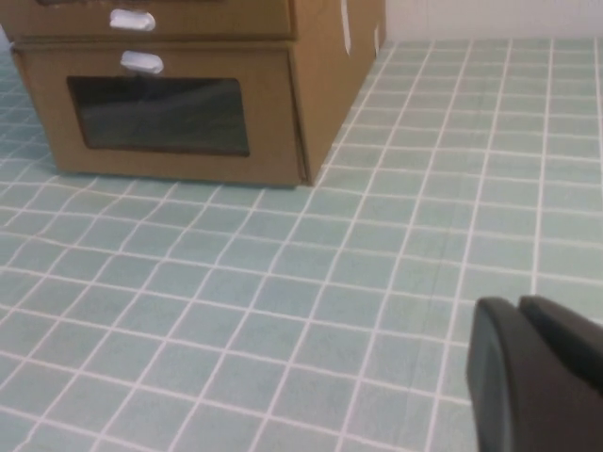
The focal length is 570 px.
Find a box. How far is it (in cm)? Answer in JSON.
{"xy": [224, 112], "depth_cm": 50.6}
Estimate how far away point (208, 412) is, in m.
0.355
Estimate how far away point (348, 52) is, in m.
0.600
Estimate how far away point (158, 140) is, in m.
0.550
